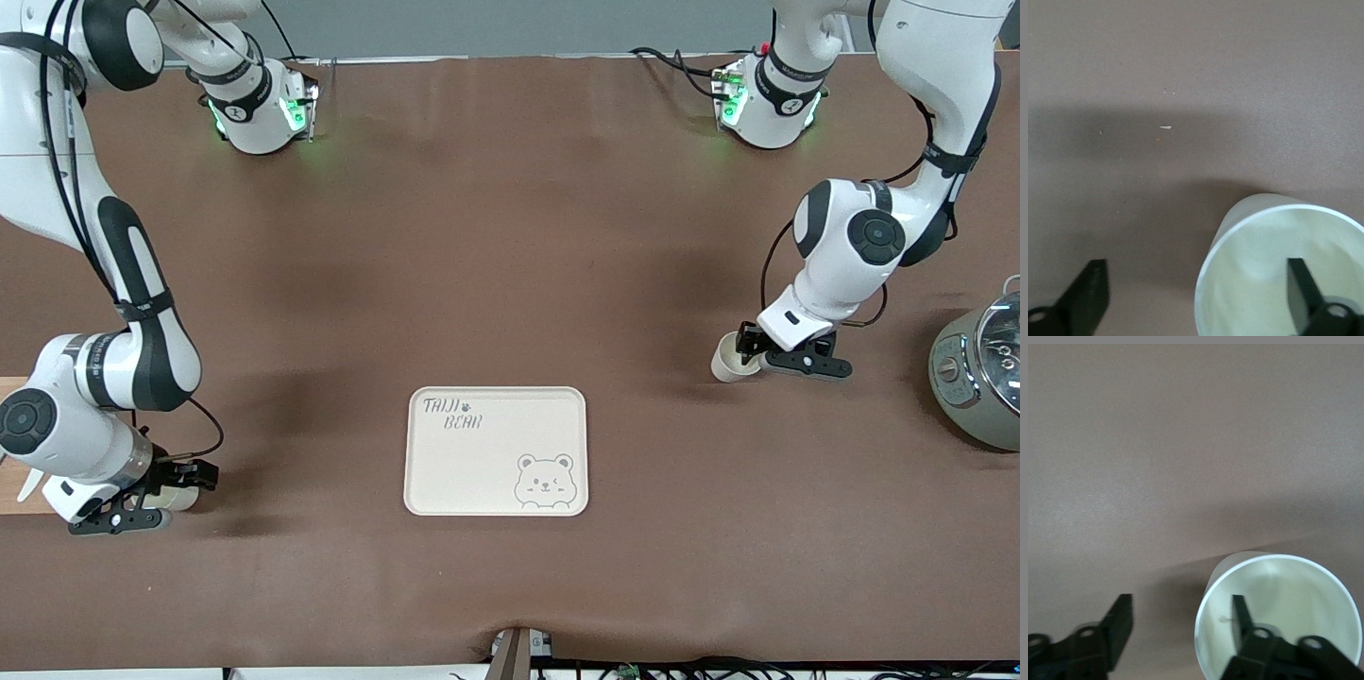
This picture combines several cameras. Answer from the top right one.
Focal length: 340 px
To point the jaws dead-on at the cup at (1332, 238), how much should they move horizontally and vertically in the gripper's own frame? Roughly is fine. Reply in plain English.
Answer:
Relative to where the gripper currently aims, the cup at (1332, 238) lies 7 cm to the right and 0 cm up.
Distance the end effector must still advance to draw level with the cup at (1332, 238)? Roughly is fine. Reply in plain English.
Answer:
The approach depth from the fingertips to the cup at (1332, 238) is about 2 cm.
